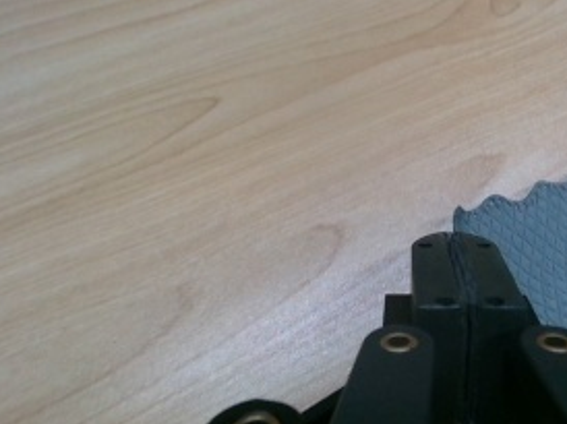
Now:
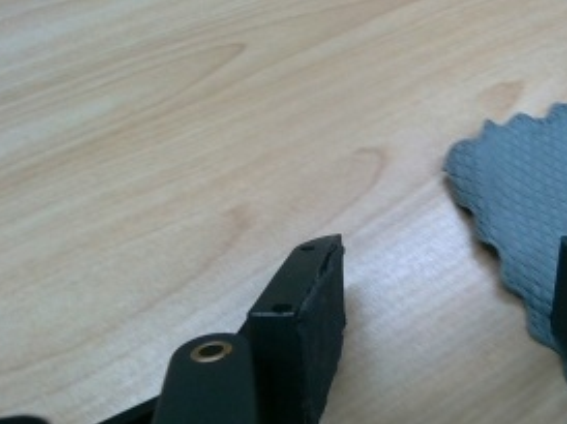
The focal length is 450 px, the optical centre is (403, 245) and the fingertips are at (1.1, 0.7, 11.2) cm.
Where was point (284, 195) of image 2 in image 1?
[233, 273]
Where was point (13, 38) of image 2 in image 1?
out of view
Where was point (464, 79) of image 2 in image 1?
[440, 149]
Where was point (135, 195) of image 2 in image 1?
[86, 262]
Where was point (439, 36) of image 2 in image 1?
[421, 96]
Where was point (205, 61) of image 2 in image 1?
[178, 115]
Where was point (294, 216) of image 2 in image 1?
[239, 298]
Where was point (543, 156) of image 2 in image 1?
[511, 250]
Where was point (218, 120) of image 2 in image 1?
[180, 184]
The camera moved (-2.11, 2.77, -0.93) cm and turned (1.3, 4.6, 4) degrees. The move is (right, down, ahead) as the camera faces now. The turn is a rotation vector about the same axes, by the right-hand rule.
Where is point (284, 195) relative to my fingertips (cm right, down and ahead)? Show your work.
In image 1: (233, 273)
Lens distortion: small
Corrected for the turn = (233, 273) rotated by (-1.3, -4.6, -4) degrees = (193, 298)
Disparity in y = 298 − 195 = 103 px
Pixels from centre = 298 − 245 = 53 px
Depth = (focal length × move down − pixels from centre × move ahead) / disparity = (450 × 2.77 − 53 × (-0.93)) / 103 = (1246.5 − (-49.29)) / 103 = 1295.79 / 103 = 12.6 cm
Right of the camera = (x − centre x) × depth / focal length = (284 − 403) × 12.6 / 450 = -3.3 cm
Down from the camera = (y − centre y) × depth / focal length = (195 − 245) × 12.6 / 450 = -1.4 cm
Offset = (right, down, depth) − fingertips = (-3.3, -1.4, 12.6) − (1.1, 0.7, 11.2) = (-4.4, -2.1, 1.4) cm
Between the fingers? no
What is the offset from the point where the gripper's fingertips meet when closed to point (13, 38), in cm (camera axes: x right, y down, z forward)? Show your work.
In image 1: out of view, so can't triangulate
Depth ≈ 15.1 cm
Right of the camera = (x − centre x) × depth / focal length = (13 − 403) × 15.1 / 450 = -13.1 cm
Down from the camera = (y − centre y) × depth / focal length = (38 − 245) × 15.1 / 450 = -6.9 cm
Offset = (right, down, depth) − fingertips = (-13.1, -6.9, 15.1) − (1.1, 0.7, 11.2) = (-14.2, -7.6, 3.9) cm
Between the fingers? no
